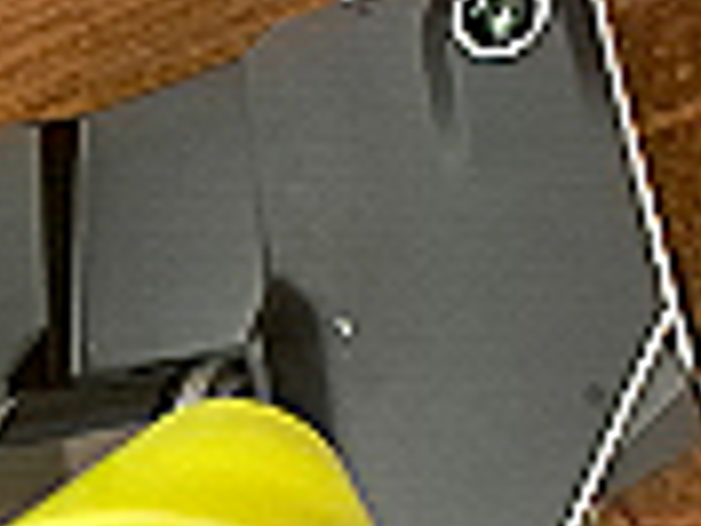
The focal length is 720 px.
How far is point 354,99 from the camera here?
0.48 meters

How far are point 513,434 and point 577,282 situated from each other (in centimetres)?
9.1

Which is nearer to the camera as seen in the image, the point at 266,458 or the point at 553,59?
the point at 266,458

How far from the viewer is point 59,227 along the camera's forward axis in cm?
57.7

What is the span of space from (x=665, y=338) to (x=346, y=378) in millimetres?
175

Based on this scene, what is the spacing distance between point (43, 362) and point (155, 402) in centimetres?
20.0

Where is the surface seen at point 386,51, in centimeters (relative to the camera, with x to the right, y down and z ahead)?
(2.2, -13.7, 48.2)

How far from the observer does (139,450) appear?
13.5 cm

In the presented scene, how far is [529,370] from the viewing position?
0.41 m

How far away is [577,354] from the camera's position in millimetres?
407

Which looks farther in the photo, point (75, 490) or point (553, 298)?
point (553, 298)

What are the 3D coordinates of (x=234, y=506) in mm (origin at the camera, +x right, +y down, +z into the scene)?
(-18, 38, 109)

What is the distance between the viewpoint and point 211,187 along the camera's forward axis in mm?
553

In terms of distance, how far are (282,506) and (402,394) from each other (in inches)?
12.63

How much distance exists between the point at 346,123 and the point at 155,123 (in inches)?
7.89

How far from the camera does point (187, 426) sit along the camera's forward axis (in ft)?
0.51

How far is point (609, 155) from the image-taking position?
427mm

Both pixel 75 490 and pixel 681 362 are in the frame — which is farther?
pixel 681 362

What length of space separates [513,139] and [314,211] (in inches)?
5.09

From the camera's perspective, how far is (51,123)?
1.963 feet

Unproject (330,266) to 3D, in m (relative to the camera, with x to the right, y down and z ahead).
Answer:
(-0.013, 0.003, 0.462)
